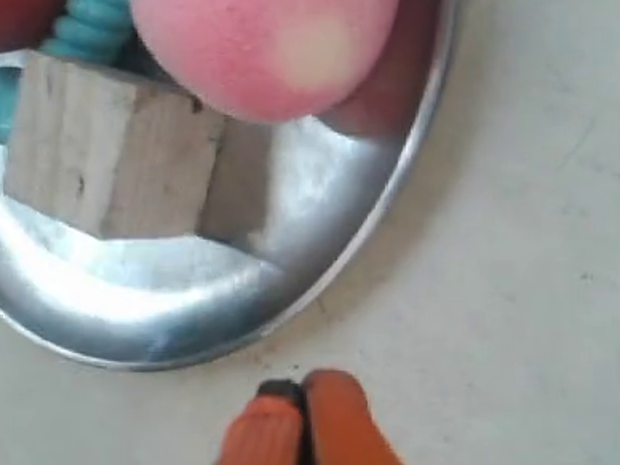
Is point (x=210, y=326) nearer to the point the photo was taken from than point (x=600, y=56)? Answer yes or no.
No.

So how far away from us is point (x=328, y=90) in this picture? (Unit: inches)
8.4 inches.

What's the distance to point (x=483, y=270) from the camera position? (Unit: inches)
9.3 inches.

